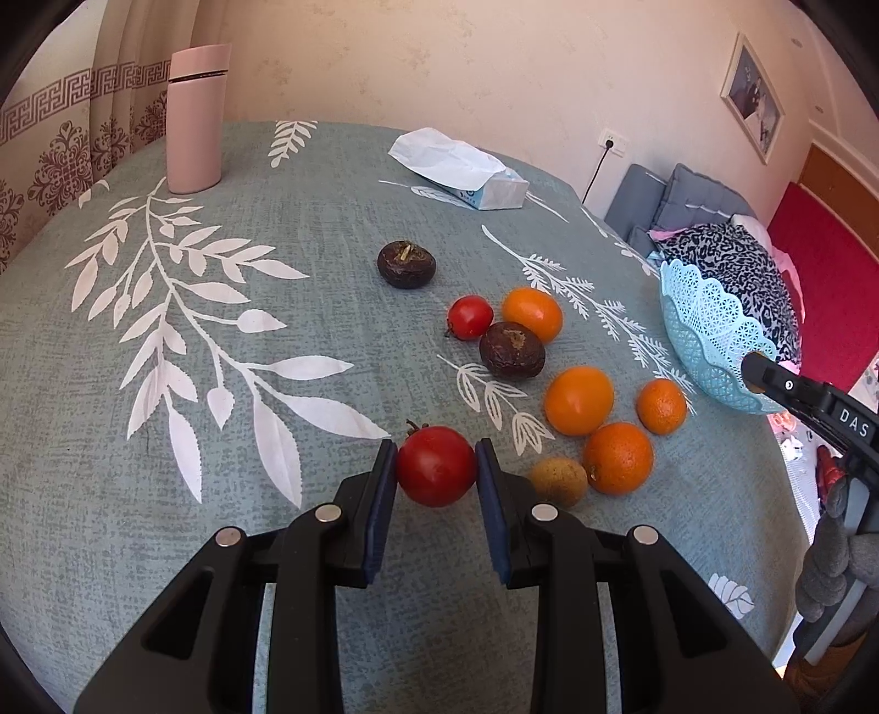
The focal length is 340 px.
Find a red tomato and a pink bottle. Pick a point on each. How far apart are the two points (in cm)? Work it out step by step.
Red tomato: at (434, 462), depth ≈ 10.0 cm
Pink bottle: at (193, 152), depth ≈ 22.2 cm
Gap across the image ≈ 33.9 cm
Depth gap = 22.2 - 10.0 = 12.2 cm
Distance = √(gap across the image² + depth gap²) = √(33.9² + 12.2²) = 36.0 cm
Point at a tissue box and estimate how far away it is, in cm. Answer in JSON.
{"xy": [505, 189], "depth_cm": 35.6}
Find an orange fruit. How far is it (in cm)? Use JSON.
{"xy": [578, 400], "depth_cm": 16.3}
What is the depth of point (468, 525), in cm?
13.0
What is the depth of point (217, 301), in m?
0.17
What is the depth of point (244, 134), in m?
0.34
